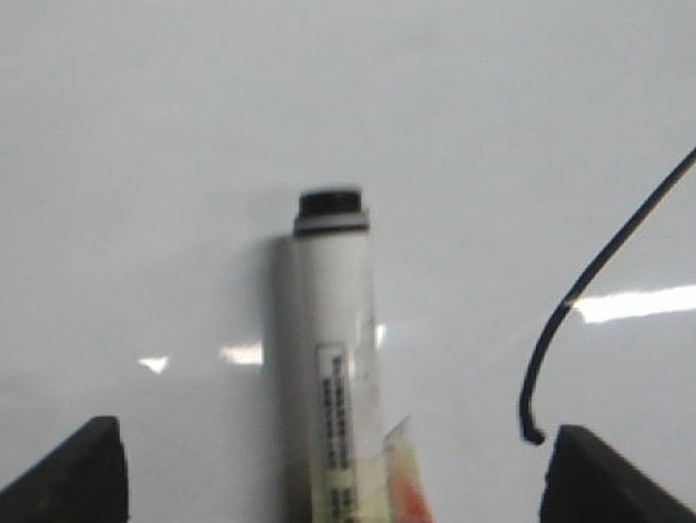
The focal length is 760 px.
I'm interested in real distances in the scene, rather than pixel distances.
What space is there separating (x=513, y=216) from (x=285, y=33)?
69 millimetres

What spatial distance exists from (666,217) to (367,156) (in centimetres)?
8.5

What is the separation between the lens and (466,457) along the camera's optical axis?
0.179 meters

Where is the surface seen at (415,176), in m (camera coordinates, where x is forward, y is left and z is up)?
(0.173, -0.015, 0.020)

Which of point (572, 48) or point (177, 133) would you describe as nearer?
point (177, 133)

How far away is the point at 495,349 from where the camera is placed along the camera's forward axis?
0.595ft

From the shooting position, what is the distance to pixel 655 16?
0.197m

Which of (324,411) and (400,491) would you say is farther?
(400,491)

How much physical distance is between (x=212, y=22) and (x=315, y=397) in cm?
7.9

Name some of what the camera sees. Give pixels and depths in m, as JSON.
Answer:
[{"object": "marker", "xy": [334, 445], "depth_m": 0.149}]

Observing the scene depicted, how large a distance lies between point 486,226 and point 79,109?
0.094 metres

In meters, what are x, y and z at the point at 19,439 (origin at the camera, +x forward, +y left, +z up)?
(0.144, 0.062, -0.034)

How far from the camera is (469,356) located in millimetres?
179

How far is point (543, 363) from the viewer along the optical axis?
186 mm

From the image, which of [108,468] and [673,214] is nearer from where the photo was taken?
[108,468]

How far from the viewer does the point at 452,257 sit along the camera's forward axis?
177 millimetres

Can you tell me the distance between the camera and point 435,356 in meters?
0.176

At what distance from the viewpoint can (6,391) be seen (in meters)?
0.143
